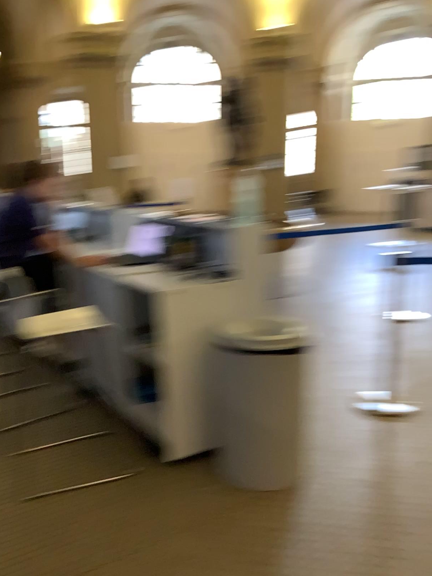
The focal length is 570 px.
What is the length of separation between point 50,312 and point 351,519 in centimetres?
170

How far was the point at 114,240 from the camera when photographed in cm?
432

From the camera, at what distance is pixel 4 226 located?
10.6ft

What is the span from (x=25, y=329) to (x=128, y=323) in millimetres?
846

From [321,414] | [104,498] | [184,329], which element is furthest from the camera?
[321,414]

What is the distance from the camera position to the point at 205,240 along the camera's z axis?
11.8ft

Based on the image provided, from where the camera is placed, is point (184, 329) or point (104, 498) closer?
point (104, 498)

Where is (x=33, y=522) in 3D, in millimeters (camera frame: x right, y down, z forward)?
(-763, 983, 2390)

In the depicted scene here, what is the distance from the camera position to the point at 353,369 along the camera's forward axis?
417 centimetres

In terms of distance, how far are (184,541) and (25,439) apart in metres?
1.27

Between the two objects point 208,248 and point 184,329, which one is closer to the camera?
point 184,329

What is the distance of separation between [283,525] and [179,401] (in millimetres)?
760

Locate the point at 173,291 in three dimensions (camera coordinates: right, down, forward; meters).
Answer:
(-0.21, 0.02, 2.81)

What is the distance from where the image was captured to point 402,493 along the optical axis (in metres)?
2.62

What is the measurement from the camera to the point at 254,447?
262cm

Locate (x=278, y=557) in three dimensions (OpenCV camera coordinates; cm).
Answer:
(24, 103, 219)

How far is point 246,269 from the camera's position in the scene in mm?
3034

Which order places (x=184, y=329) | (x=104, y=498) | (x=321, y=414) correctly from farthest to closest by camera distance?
(x=321, y=414), (x=184, y=329), (x=104, y=498)

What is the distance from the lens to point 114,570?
210 centimetres

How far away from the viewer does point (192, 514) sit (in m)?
2.46

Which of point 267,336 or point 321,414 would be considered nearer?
point 267,336

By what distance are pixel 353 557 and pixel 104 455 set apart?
1362mm

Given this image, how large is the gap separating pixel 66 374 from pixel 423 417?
238 cm
